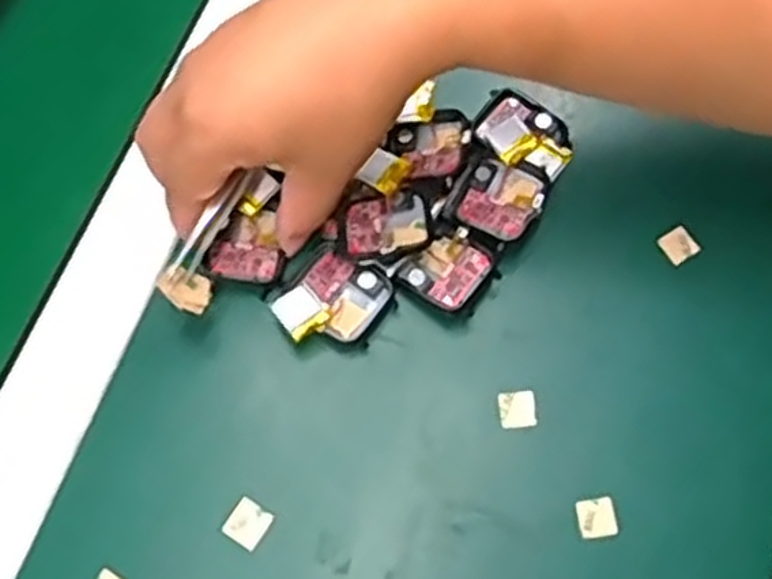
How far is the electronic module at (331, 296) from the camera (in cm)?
43.3
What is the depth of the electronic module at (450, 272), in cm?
44.5
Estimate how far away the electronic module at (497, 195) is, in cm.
45.6
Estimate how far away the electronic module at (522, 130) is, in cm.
46.8
